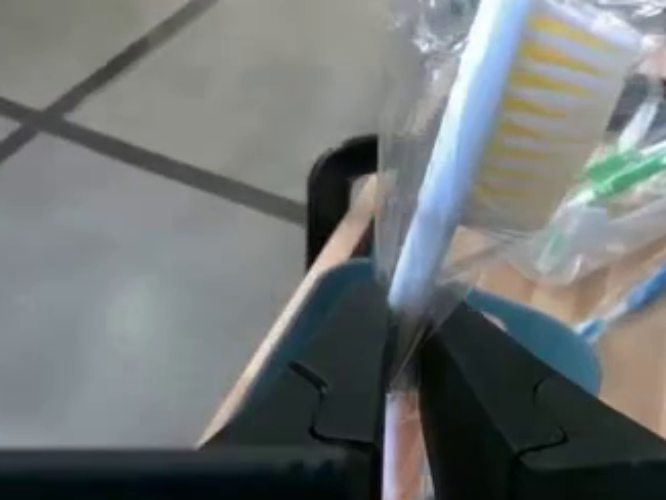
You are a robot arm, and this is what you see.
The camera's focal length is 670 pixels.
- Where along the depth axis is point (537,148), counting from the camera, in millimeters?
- Approx. 84 millimeters.
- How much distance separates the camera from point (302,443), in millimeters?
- Approx. 60 millimeters.
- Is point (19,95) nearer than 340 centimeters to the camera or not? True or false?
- True.
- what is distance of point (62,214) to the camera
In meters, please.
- Approx. 1.678 meters.
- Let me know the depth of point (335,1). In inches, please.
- Approx. 98.8 inches.
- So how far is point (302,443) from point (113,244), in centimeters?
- Approx. 163.5 centimeters.
